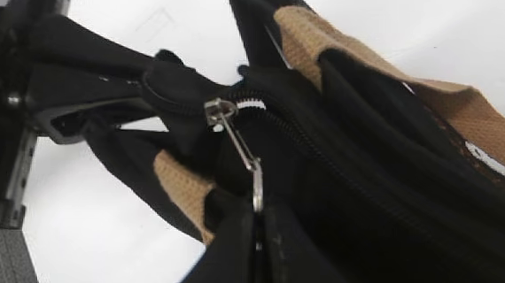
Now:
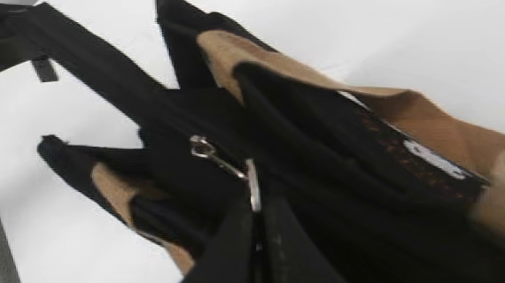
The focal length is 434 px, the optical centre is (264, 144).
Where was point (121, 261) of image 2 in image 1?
[138, 245]
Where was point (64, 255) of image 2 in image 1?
[78, 235]
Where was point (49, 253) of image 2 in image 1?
[62, 232]
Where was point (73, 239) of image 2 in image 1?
[87, 219]
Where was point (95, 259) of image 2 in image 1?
[110, 242]
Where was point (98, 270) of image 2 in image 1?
[114, 253]
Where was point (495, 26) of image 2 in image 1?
out of view
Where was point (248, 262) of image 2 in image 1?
on the gripper
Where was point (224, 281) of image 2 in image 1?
on the gripper
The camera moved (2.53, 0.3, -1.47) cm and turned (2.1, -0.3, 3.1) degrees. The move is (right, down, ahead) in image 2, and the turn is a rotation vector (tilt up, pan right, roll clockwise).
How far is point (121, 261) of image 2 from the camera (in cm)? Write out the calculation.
Same point in image 1: (138, 245)
Lens distortion: small
Corrected for the turn = (138, 245) rotated by (-2.1, 0.3, -3.1) degrees = (145, 268)
Shift in x = 145 - 121 = 24 px
Pixels from centre = 145 - 264 = -119 px
Depth = (focal length · move right - pixels from centre · move ahead) / shift = (434 · 2.53 - (-119) · (-1.47)) / 24 = (1098.02 - 174.93) / 24 = 923.09 / 24 = 38.5 cm
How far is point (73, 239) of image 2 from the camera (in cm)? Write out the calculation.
Same point in image 1: (87, 219)
Lens distortion: small
Corrected for the turn = (87, 219) rotated by (-2.1, 0.3, -3.1) degrees = (93, 245)
Shift in x = 93 - 73 = 20 px
Pixels from centre = 93 - 264 = -171 px
Depth = (focal length · move right - pixels from centre · move ahead) / shift = (434 · 2.53 - (-171) · (-1.47)) / 20 = (1098.02 - 251.37) / 20 = 846.65 / 20 = 42.3 cm
